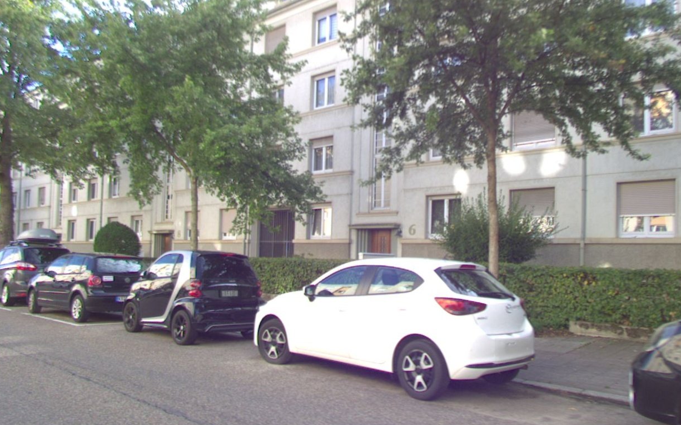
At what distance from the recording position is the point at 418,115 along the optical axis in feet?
36.7

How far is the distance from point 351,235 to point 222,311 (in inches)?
613

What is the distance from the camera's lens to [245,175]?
64.6ft

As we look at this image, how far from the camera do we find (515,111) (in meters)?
13.0

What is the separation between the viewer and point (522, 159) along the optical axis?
19073 millimetres

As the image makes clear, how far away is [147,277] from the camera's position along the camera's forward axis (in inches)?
394

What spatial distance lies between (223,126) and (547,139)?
35.3 ft

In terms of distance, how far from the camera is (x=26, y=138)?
3161cm

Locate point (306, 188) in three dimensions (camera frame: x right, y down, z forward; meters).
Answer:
(-1.13, -0.78, 18.62)

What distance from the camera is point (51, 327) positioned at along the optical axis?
1046cm

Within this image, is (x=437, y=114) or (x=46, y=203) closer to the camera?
(x=437, y=114)

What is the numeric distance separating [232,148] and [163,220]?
22.5 meters

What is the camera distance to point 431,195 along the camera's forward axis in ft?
70.8

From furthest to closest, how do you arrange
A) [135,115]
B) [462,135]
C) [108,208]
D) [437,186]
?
[108,208], [437,186], [135,115], [462,135]

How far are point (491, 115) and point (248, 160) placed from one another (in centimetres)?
782

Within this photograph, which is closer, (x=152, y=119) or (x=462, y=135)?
(x=462, y=135)

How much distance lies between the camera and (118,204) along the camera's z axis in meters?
39.7

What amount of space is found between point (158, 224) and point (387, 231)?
18443mm

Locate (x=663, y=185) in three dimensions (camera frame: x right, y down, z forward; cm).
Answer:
(957, -78, 1616)

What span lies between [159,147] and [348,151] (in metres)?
9.35

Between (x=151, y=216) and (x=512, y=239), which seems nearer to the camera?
(x=512, y=239)

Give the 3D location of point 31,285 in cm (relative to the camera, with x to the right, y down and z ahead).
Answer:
(-735, 172, 1344)

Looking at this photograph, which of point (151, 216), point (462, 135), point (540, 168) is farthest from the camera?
point (151, 216)
